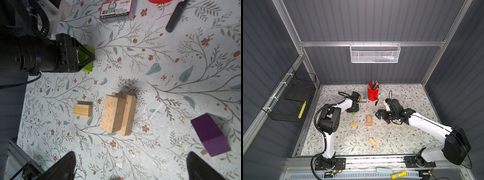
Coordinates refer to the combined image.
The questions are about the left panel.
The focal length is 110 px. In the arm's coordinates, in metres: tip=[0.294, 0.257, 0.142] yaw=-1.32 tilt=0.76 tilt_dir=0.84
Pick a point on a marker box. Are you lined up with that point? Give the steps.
Marker box: pixel (117, 9)
Going straight down, the gripper lands at: (163, 131)
Offset right in the picture ≈ -0.088 m
Offset up in the picture ≈ 0.256 m
Picture right, in the arm's axes = (cos(yaw), sin(yaw)) = (cos(-1.32), sin(-1.32)) = (0.248, -0.969)
Picture up, in the arm's axes = (-sin(yaw), cos(yaw)) = (0.969, 0.248)
Move = offset right × picture right + offset up × picture up = -0.088 × (0.248, -0.969) + 0.256 × (0.969, 0.248) = (0.226, 0.149) m
Goal = tip + move = (0.294, 0.257) + (0.226, 0.149) = (0.520, 0.406) m
Distance to move = √(0.226² + 0.149²) = 0.271 m
Lined up (within 0.02 m)? 0.271 ≥ 0.02, so no
